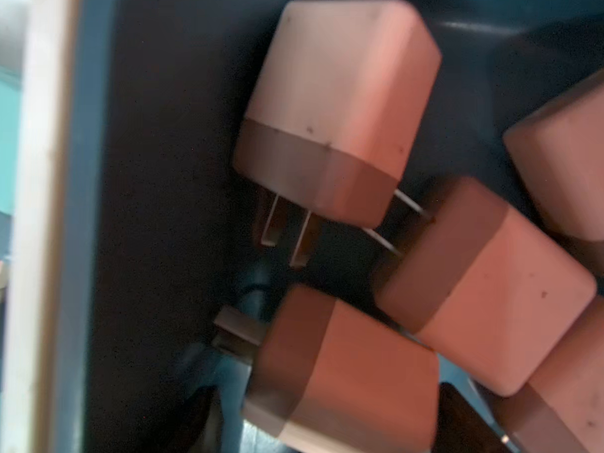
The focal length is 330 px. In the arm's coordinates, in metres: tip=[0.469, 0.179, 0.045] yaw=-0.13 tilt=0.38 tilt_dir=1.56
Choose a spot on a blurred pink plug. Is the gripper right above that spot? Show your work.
Blurred pink plug: pixel (343, 381)
Where the gripper would land: (325, 403)
Gap right in the image ≈ 0.005 m
Gap up in the image ≈ 0.017 m
Image right, in the arm's axes = (cos(yaw), sin(yaw)) = (cos(-0.13), sin(-0.13)) = (0.992, -0.130)
Image up, in the arm's axes = (-sin(yaw), cos(yaw)) = (0.130, 0.992)
Move = gap right · image right + gap up · image up = 0.005 · (0.992, -0.130) + 0.017 · (0.130, 0.992) = (0.007, 0.016) m
Target = tip + move = (0.469, 0.179) + (0.007, 0.016) = (0.476, 0.195) m
Distance to move = √(0.007² + 0.016²) = 0.017 m
Lined up (within 0.02 m)? 0.017 < 0.02, so yes
